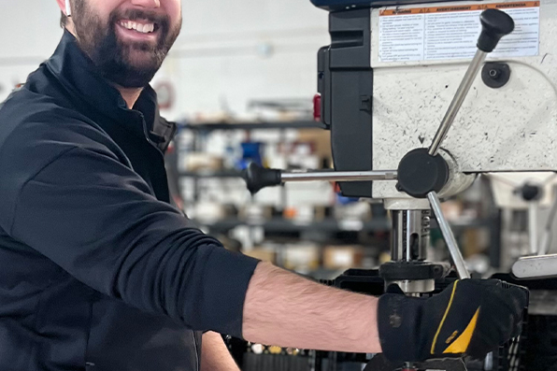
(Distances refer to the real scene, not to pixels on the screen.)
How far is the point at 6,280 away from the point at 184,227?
30 cm

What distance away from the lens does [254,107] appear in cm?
671

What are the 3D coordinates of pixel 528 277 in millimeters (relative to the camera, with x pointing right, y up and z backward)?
(319, -117, -1123)

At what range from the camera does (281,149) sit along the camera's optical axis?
555 cm

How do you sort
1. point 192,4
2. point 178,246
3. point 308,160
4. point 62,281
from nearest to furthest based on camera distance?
point 178,246 < point 62,281 < point 308,160 < point 192,4

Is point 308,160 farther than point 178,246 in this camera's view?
Yes

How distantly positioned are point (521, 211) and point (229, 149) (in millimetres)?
2114

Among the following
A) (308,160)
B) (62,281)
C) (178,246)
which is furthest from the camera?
(308,160)

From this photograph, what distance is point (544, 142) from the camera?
1.02 metres

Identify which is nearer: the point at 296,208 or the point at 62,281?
the point at 62,281

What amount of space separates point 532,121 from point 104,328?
58 centimetres

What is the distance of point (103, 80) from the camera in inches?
49.0

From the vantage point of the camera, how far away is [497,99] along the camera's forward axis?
1034 millimetres

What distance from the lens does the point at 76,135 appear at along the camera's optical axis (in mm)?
1057

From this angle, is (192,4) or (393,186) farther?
(192,4)

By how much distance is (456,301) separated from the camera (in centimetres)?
88

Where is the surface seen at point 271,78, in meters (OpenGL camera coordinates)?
(-0.06, 0.89, -7.29)

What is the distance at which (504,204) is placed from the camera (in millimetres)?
2814

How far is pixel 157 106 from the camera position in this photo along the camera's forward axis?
1436mm

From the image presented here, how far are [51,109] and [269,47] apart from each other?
624cm

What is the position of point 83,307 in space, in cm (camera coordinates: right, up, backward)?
(-25, -15, -110)

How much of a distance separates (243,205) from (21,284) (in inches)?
185

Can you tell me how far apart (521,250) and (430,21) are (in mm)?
3167
